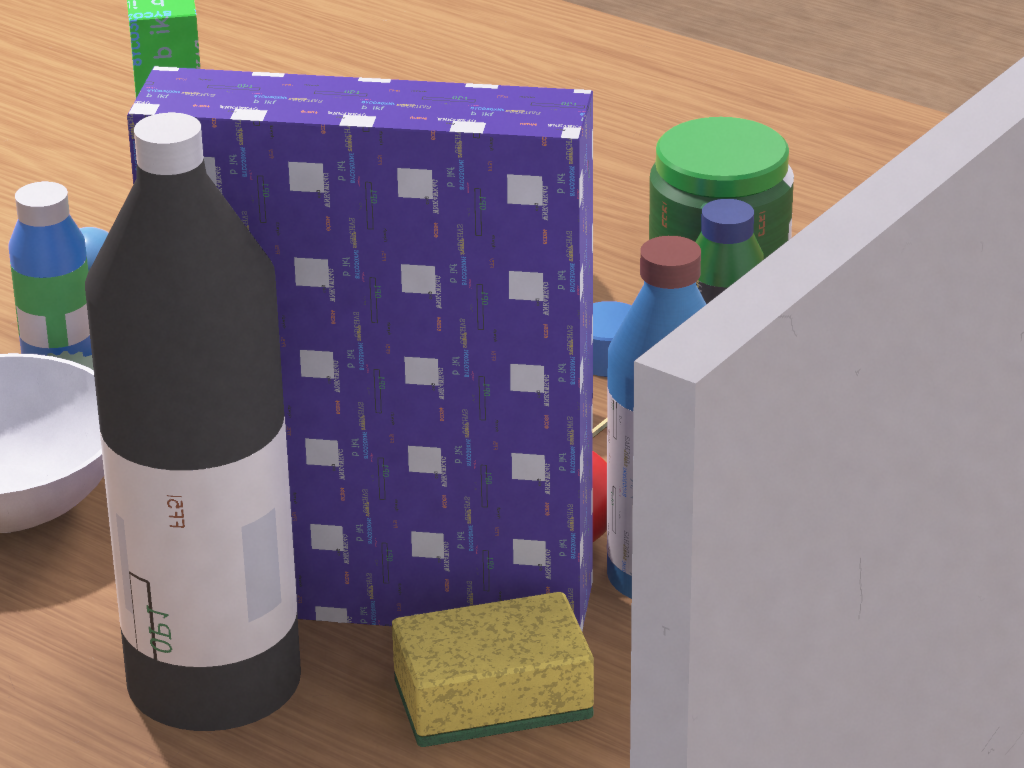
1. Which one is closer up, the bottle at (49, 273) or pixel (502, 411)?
pixel (502, 411)
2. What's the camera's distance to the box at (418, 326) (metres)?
1.43
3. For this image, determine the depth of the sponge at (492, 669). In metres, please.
1.44
